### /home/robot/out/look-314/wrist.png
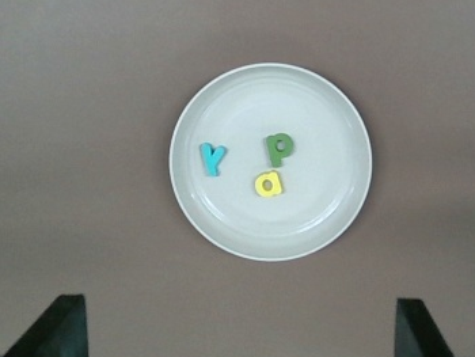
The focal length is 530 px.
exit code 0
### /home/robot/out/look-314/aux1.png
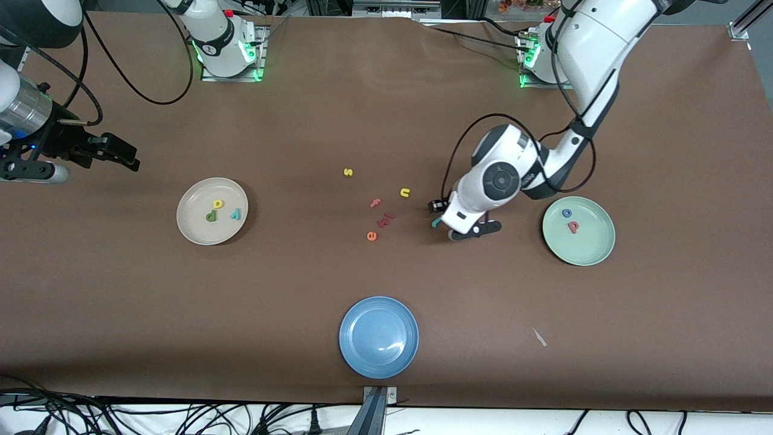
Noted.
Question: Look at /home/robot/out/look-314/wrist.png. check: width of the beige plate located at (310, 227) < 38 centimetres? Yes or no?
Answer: yes

